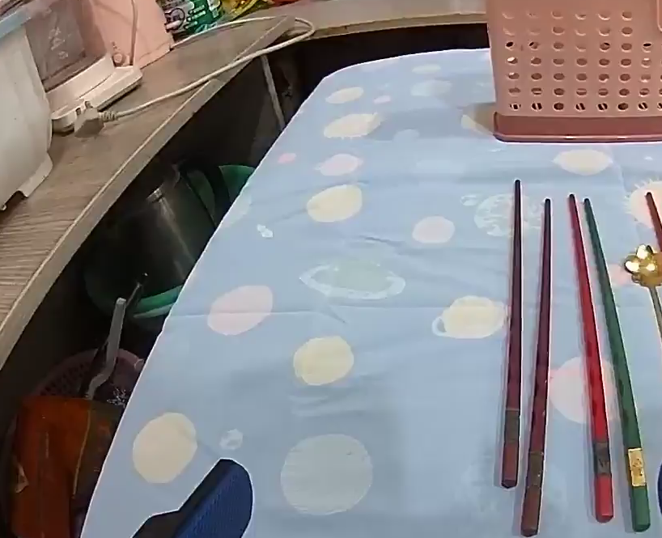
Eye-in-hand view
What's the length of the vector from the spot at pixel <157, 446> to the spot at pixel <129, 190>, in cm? roughly 46.6 cm
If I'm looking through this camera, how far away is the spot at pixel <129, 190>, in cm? roughly 64.9 cm
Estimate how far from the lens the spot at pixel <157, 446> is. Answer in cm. roughly 27.2 cm
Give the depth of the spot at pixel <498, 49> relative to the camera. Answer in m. roughly 0.364 m
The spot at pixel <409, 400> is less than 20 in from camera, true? yes
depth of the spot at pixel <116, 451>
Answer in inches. roughly 11.0 in
